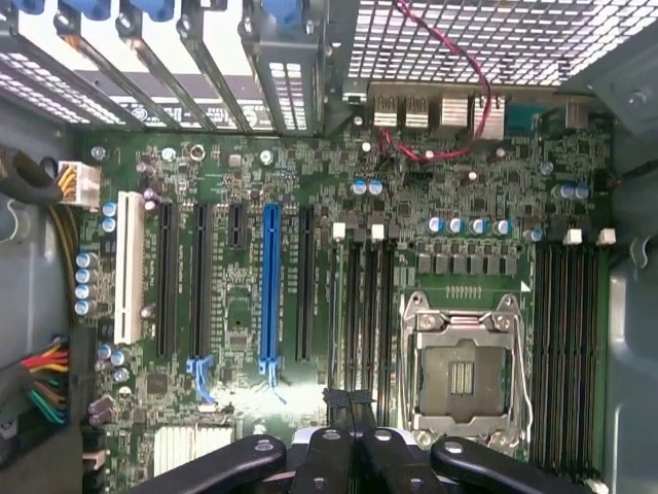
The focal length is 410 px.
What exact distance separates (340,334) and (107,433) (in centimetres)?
15.3

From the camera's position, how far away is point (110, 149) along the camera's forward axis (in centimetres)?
24.3

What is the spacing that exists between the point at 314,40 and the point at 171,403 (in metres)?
0.215

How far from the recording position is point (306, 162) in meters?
0.246

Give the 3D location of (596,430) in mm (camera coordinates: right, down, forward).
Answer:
(167, 111, 248)

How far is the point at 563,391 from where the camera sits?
248 mm

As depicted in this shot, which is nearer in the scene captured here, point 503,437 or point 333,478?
point 333,478

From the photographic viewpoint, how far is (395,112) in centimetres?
23.1

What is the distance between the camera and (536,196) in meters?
0.250

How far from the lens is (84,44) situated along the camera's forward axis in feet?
0.467

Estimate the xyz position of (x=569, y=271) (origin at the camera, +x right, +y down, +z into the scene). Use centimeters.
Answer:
(14.8, 1.2, 24.7)

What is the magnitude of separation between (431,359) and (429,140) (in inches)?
5.25

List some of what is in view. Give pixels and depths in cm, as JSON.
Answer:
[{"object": "ram", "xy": [333, 318], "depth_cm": 24.5}]

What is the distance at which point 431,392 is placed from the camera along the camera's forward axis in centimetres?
24.4

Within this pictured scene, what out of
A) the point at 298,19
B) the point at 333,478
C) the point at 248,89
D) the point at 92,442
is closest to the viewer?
the point at 333,478

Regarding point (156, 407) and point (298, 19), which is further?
point (156, 407)

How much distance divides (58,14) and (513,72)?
0.633 ft

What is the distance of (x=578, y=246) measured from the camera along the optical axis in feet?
0.791
